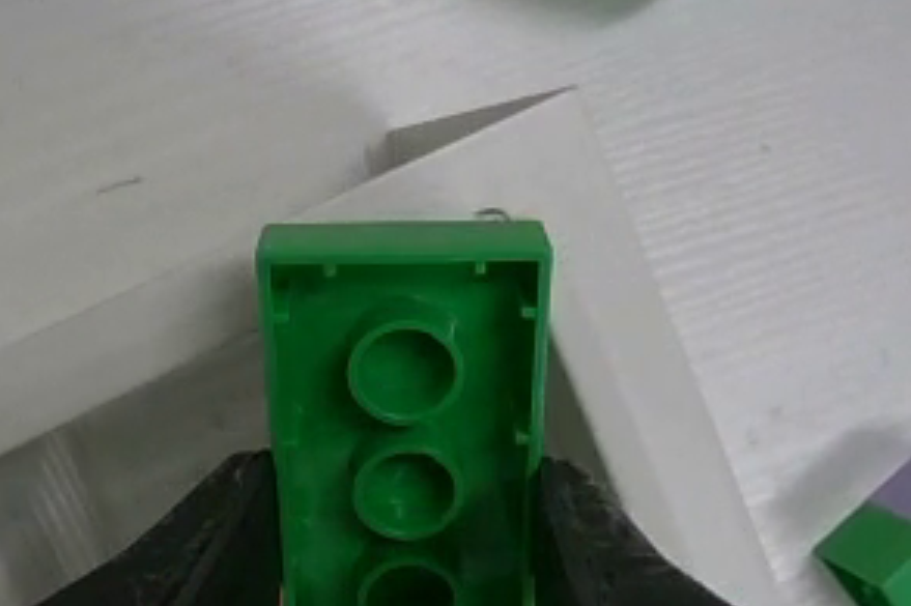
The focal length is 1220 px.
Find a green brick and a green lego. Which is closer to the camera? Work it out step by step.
Green brick: pixel (890, 564), depth ≈ 29.6 cm
Green lego: pixel (405, 330), depth ≈ 13.1 cm
Compare the depths: 13.1 < 29.6
Closer: green lego
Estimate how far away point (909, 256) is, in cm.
31.7
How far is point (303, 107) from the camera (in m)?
0.277
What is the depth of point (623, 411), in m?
0.165
